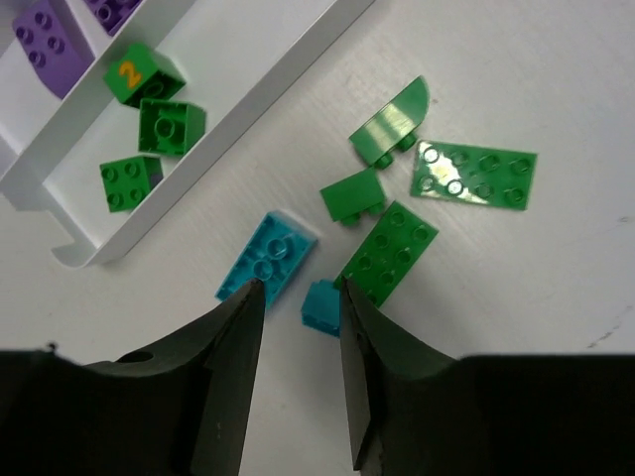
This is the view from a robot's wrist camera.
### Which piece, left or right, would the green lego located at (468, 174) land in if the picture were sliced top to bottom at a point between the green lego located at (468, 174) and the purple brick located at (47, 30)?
right

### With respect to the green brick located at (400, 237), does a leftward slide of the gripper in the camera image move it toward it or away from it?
away from it

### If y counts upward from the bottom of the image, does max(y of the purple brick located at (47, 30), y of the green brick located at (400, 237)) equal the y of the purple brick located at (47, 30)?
yes

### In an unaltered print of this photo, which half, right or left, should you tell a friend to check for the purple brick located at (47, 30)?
left

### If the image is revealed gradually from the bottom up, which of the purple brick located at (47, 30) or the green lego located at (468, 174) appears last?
the purple brick

